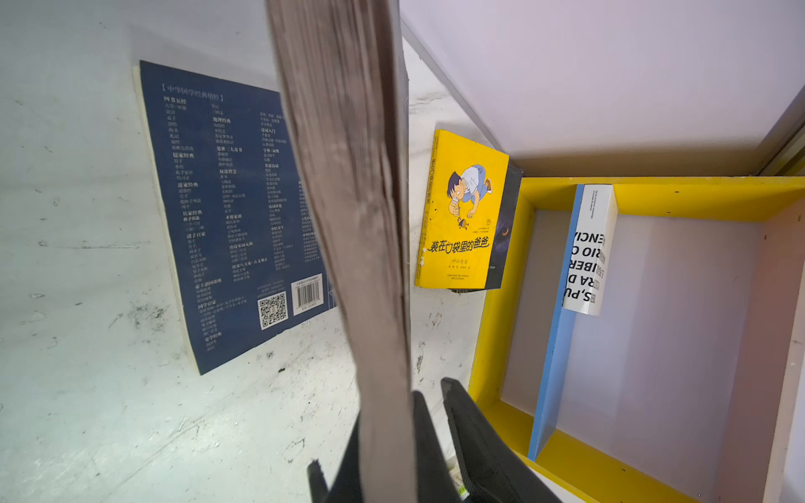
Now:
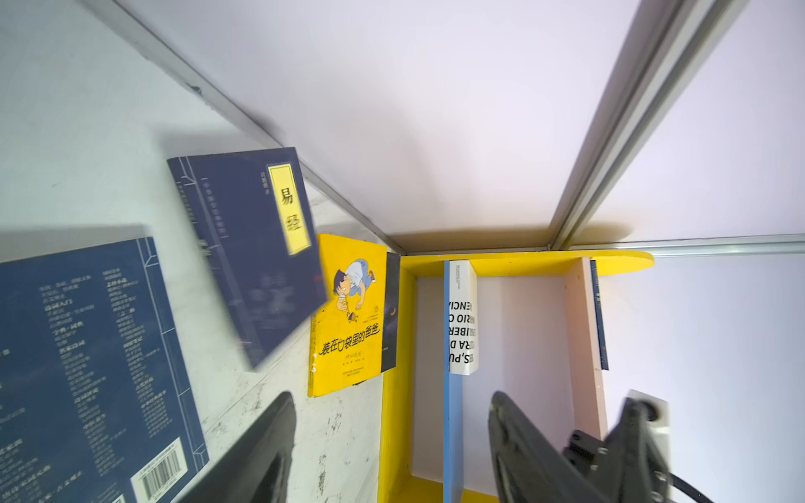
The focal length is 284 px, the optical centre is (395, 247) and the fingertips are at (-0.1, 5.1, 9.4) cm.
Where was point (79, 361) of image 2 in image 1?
[274, 179]
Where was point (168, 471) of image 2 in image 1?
[312, 294]
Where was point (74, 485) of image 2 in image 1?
[262, 264]
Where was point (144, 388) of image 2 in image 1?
[306, 222]
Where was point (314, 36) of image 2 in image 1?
out of view
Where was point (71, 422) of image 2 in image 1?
[266, 220]
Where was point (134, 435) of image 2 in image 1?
[296, 253]
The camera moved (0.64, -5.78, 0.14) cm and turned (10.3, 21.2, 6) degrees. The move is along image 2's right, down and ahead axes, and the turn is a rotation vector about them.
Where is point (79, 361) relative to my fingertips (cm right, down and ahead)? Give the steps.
In image 1: (274, 179)
Lens distortion: small, but non-square pixels can throw off triangulation
Depth by eye ≈ 17.0 cm
Right of the camera ≈ -19.0 cm
Down from the camera ≈ 6.5 cm
Offset = (right, down, depth) − fingertips = (-19.0, 6.5, 17.0) − (-0.1, 5.1, 9.4) = (-18.9, 1.4, 7.6) cm
Between the fingers? no
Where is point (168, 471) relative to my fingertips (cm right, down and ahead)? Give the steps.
In image 1: (312, 294)
Lens distortion: small, but non-square pixels can throw off triangulation
Depth by eye ≈ 21.6 cm
Right of the camera ≈ -17.2 cm
Down from the camera ≈ 16.0 cm
Offset = (right, down, depth) − fingertips = (-17.2, 16.0, 21.6) − (-0.1, 5.1, 9.4) = (-17.1, 10.9, 12.2) cm
Between the fingers? no
